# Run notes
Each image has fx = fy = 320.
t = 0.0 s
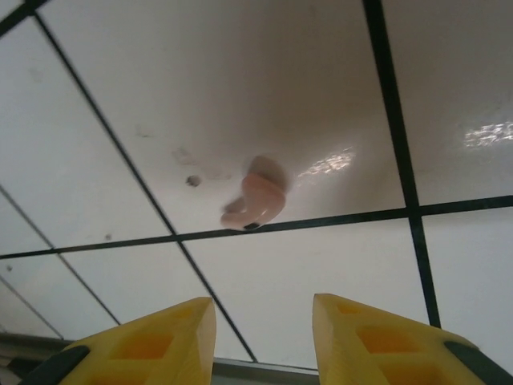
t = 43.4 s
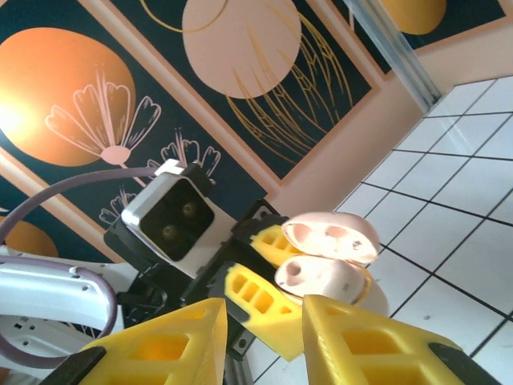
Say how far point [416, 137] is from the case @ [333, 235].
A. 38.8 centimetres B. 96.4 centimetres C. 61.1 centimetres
C
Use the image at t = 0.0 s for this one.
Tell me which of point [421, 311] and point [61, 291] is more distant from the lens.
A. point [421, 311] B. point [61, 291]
B
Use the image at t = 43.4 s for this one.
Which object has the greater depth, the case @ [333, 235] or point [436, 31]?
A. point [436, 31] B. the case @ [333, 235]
A
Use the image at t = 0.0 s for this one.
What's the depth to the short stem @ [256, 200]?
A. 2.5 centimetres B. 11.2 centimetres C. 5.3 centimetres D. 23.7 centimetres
B
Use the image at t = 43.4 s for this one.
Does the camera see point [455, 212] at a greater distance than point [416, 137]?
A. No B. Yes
A
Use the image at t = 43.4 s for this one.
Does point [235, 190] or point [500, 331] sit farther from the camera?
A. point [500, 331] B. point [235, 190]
B
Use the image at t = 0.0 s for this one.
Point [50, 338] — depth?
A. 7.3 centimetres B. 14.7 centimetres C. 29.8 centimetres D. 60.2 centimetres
C
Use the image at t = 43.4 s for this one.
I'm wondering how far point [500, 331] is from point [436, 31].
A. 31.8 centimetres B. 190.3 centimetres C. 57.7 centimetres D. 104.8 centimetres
C
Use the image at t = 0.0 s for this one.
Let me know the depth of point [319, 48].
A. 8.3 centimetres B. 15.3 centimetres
A
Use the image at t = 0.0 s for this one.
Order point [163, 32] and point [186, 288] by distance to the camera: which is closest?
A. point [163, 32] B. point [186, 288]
A
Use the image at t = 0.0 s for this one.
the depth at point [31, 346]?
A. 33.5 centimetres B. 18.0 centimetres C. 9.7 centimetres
A
